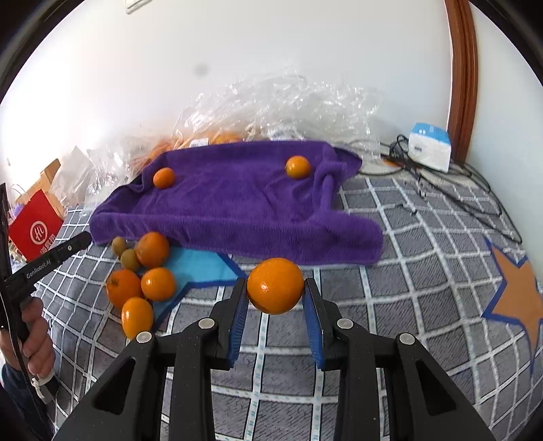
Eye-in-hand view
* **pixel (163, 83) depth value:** 380 millimeters
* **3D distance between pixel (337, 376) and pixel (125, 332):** 176 millimeters
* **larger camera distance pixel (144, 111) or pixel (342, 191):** Pixel (144, 111)
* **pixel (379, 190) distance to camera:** 251 millimeters
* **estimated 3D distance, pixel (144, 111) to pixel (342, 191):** 566 millimeters
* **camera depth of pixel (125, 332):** 131 millimeters
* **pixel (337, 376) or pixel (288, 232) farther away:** Pixel (288, 232)
